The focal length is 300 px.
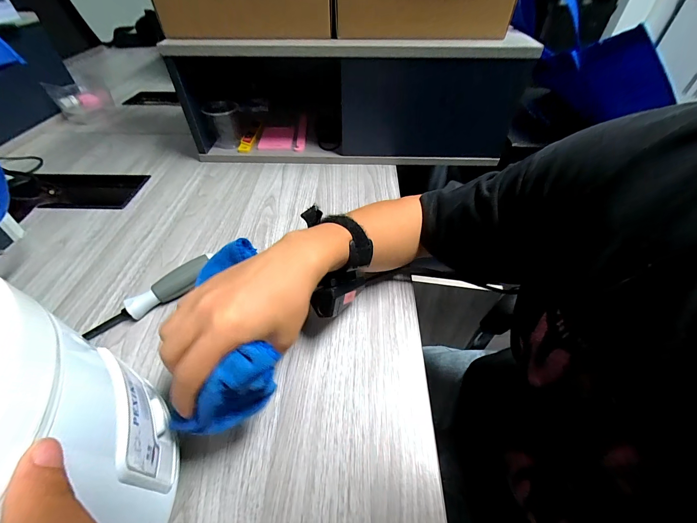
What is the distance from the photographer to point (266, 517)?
0.796 feet

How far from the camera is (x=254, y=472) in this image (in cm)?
26.3

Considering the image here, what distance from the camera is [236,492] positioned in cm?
25.4

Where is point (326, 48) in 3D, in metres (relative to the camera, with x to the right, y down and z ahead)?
(-0.035, -0.334, 0.475)

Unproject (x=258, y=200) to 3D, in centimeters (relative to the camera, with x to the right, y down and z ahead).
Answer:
(-15.9, -10.6, 53.1)

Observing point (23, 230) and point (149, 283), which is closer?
point (149, 283)

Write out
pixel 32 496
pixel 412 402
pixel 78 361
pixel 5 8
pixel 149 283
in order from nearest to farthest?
pixel 32 496 < pixel 78 361 < pixel 412 402 < pixel 149 283 < pixel 5 8

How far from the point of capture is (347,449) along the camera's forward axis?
275 mm

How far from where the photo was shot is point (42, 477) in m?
0.116

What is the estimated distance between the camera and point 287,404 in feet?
0.988

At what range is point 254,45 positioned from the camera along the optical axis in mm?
474

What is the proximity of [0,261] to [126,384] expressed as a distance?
42.9cm

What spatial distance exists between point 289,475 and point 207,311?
165 mm

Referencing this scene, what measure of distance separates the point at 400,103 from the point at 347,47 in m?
0.143

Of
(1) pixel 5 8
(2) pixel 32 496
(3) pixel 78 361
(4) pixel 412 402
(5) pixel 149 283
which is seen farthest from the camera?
(1) pixel 5 8

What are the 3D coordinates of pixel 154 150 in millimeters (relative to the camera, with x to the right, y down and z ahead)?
(-419, -240, 654)

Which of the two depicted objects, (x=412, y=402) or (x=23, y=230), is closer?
(x=412, y=402)

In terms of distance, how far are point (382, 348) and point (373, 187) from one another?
318 millimetres

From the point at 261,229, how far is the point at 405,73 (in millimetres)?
353

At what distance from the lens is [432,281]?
61.3cm

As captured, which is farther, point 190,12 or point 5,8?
point 5,8

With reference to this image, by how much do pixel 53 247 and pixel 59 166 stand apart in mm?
256

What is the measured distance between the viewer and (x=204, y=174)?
587mm
